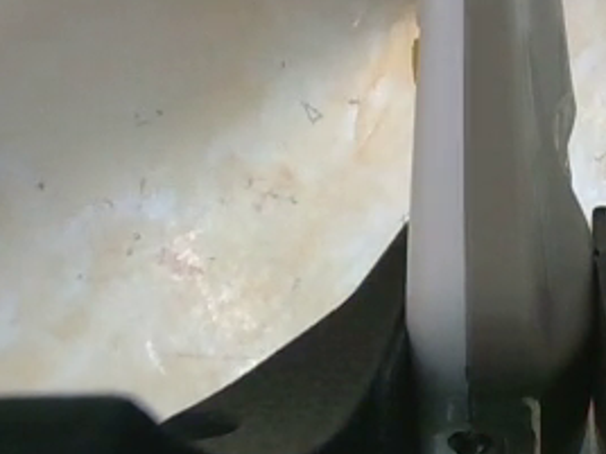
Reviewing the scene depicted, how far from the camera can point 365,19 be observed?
20.1cm

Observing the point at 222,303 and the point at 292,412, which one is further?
the point at 222,303

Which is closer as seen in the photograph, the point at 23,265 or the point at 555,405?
the point at 555,405

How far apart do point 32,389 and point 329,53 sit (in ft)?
0.264

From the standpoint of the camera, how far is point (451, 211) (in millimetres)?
109

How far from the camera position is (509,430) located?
102 millimetres

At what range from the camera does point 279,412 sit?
0.083 metres

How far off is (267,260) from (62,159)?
55 millimetres

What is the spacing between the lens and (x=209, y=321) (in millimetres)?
206

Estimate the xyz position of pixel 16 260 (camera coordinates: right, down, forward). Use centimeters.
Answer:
(-4.4, 0.5, 17.1)

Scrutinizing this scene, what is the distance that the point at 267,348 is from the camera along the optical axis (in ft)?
0.727

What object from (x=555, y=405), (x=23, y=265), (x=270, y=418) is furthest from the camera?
(x=23, y=265)

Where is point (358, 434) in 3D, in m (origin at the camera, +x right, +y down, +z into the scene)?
(0.005, 0.016, 0.078)

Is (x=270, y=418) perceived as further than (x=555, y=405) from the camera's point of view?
No

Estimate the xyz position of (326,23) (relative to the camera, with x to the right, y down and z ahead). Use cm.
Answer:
(0.5, -4.0, 19.5)

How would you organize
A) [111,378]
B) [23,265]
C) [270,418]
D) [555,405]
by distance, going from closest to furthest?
[270,418]
[555,405]
[23,265]
[111,378]

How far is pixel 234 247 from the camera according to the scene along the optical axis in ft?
0.664

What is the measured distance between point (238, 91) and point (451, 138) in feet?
0.253

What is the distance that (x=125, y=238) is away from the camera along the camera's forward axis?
0.603 feet

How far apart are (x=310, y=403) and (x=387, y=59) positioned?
13.6 centimetres

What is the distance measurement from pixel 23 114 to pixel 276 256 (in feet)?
0.218

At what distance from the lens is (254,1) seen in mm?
181

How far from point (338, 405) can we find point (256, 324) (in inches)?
5.17
